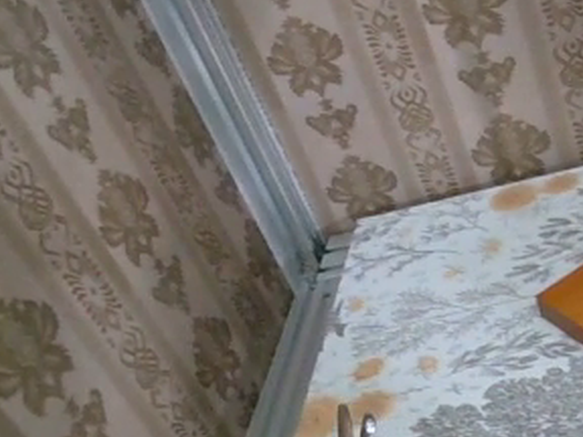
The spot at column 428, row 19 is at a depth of 0.64 m.
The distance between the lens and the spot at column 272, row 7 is 0.67 m.
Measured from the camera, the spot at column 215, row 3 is 0.68 m away.
